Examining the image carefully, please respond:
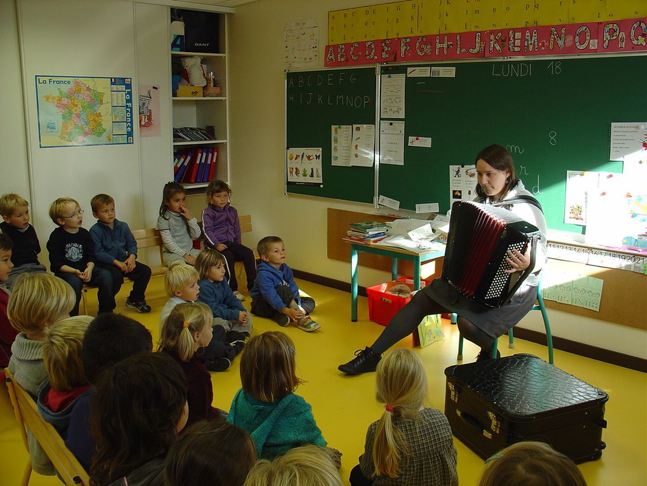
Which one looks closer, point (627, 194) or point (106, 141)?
point (627, 194)

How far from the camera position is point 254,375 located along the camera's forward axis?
212 cm

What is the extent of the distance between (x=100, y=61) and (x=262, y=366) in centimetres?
396

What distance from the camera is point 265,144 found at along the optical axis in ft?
19.1

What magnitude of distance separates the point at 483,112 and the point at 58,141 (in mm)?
3322

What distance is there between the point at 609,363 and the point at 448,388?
1430mm

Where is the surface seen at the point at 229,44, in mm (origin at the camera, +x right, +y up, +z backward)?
(-907, 1925, -6016)

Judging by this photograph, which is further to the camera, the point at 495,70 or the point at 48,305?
the point at 495,70

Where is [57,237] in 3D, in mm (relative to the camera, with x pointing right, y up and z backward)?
(-1846, 40, -4305)

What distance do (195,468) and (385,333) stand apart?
2363 mm

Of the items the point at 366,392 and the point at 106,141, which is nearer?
the point at 366,392

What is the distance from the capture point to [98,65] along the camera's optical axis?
16.9 ft

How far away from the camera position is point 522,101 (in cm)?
394

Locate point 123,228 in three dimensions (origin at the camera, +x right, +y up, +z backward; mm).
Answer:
(-1537, 112, -4766)

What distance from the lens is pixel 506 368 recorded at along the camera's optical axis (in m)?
2.89

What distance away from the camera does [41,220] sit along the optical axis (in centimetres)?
497

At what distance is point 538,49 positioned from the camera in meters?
3.79

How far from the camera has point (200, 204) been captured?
20.6 ft

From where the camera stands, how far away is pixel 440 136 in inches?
173

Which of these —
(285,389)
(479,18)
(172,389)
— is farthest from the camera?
(479,18)

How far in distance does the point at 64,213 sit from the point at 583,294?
347 centimetres

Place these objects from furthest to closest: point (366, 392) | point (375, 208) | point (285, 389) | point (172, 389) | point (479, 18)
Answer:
point (375, 208), point (479, 18), point (366, 392), point (285, 389), point (172, 389)

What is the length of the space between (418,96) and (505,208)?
1.48 meters
